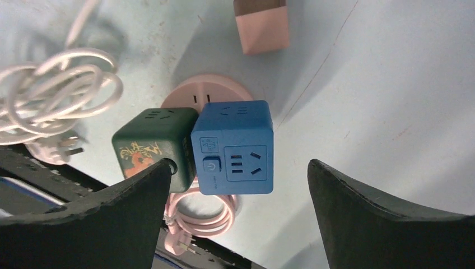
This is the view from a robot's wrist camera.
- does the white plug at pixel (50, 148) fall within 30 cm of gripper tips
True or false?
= true
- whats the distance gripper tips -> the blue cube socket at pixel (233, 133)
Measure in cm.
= 2.8
